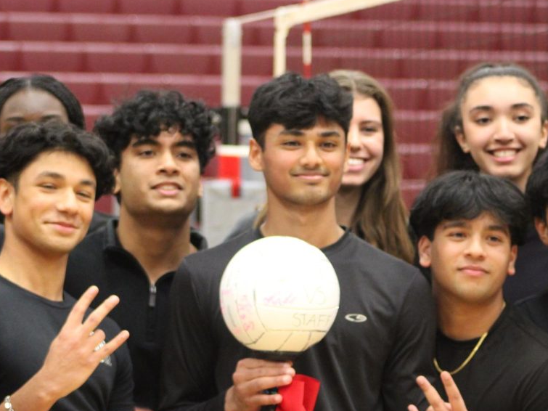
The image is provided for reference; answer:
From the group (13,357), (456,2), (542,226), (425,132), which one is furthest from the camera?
(456,2)

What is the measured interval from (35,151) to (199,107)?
37.0 inches

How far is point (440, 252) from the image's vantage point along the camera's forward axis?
3.82 m

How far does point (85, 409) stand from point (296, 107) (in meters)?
1.16

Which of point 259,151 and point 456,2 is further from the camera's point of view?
point 456,2

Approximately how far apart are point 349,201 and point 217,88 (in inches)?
269

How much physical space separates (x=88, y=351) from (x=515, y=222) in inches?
59.9

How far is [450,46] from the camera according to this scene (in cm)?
1196

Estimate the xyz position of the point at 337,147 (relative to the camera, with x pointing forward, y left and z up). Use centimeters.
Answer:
(371, -20, 19)

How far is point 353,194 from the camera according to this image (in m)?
4.79

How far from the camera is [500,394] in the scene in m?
3.60

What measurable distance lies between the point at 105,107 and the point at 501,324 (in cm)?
784

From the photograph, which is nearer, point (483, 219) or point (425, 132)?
point (483, 219)

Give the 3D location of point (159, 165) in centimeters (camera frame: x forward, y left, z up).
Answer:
(416, 42, 15)

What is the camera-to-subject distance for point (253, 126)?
12.5 feet

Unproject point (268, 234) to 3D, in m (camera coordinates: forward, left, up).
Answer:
(3.72, 0.02, -0.09)

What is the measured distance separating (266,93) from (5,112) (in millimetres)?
1244

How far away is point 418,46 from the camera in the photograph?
12260 mm

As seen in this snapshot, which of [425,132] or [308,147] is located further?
[425,132]

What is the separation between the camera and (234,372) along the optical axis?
3409mm

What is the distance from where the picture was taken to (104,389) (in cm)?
347

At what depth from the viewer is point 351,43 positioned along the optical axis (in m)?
12.1

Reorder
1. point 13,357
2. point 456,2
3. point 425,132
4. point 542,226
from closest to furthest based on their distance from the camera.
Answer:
point 13,357, point 542,226, point 425,132, point 456,2
